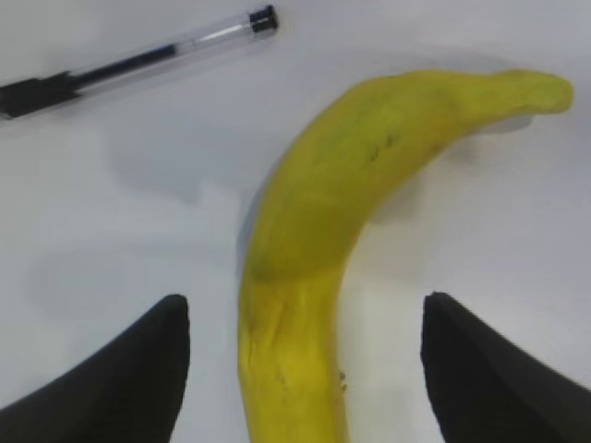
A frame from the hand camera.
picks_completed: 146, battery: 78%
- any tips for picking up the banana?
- Grip it gently around the middle so it doesn't bruise or get squashed.
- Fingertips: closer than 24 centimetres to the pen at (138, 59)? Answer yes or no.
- Yes
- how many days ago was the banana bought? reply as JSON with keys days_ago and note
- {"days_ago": null, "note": "can't tell from the photo"}
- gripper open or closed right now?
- Open
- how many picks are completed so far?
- 146 picks
